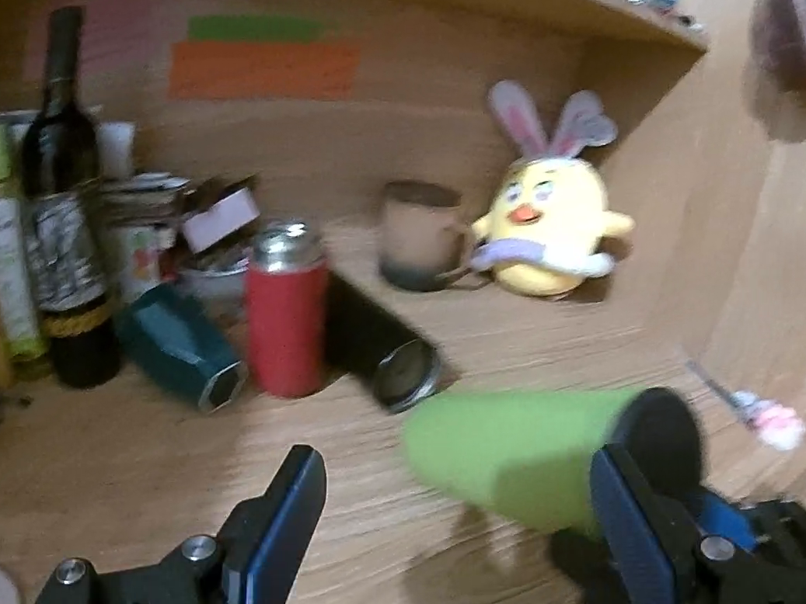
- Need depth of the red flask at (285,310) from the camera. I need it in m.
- Its depth is about 0.314 meters.
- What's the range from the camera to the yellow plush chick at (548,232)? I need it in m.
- Its depth is about 0.538 meters.
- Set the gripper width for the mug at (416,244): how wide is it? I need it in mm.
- I'd say 102 millimeters.
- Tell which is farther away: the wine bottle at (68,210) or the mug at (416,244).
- The mug, by depth.
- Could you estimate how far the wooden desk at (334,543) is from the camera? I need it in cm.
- The depth is 24.4 centimeters.
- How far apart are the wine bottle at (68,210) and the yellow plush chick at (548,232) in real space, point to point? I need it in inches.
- roughly 18.9 inches
